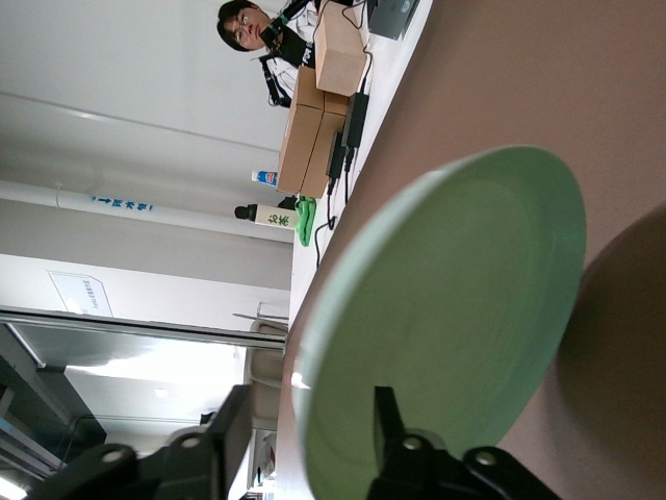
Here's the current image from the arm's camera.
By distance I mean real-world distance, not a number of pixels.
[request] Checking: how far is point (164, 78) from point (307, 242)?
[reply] 2.01 m
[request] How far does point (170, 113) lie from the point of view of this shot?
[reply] 2.75 m
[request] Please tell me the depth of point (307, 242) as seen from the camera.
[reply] 1.27 m
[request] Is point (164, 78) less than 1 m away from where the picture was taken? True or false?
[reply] false
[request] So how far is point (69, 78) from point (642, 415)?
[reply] 3.28 m
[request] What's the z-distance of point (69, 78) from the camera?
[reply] 2.59 m
